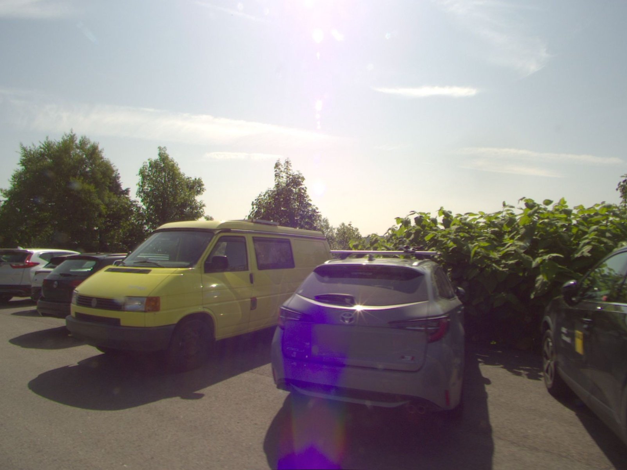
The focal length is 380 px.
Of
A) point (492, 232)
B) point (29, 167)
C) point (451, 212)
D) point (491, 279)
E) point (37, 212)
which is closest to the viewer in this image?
point (491, 279)

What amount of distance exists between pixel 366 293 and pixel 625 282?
75.8 inches

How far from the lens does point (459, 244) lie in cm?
788

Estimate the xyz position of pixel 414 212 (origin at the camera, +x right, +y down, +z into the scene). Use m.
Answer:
(2.21, -0.47, 8.42)

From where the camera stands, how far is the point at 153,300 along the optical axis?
4459 mm

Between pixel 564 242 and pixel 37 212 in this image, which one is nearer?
pixel 564 242

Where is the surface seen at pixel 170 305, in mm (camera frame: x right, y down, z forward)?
(-1709, 815, 4583)

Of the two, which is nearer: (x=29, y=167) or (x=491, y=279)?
(x=491, y=279)

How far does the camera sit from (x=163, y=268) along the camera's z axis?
496 cm

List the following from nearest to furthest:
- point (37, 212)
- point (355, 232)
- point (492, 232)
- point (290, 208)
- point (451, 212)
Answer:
point (492, 232)
point (451, 212)
point (290, 208)
point (355, 232)
point (37, 212)

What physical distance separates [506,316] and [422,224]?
8.37ft

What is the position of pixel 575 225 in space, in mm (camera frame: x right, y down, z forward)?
(4620, -167, 6804)

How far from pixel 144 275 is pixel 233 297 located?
1.26 meters

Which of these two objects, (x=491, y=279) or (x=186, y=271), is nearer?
(x=186, y=271)

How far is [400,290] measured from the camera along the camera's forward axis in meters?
3.22

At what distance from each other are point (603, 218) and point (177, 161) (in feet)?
86.6

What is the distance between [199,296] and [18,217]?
23146mm

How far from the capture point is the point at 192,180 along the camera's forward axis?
27050mm

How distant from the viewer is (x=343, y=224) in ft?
51.1

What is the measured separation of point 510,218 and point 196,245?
5723mm

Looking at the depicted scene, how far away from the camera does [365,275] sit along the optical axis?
3518 mm

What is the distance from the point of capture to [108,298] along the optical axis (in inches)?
179

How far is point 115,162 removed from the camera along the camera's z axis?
2576cm
